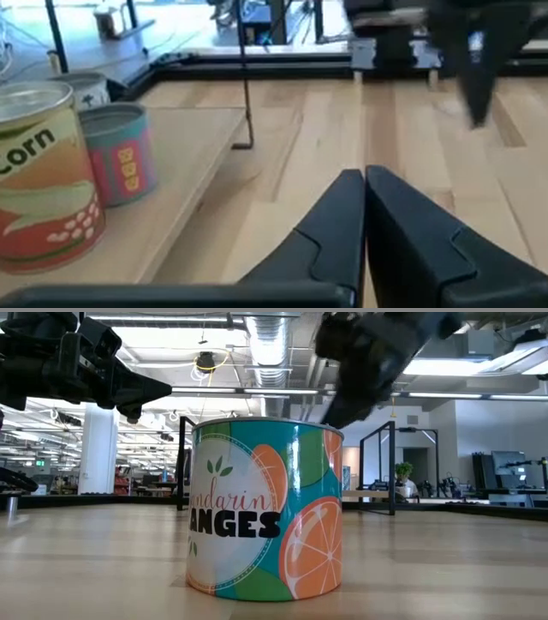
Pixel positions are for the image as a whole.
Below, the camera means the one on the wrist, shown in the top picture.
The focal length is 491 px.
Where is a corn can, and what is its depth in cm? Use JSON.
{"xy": [26, 174], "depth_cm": 27.2}
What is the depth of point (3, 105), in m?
0.280
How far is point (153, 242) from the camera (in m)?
0.318
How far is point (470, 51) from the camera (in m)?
0.328
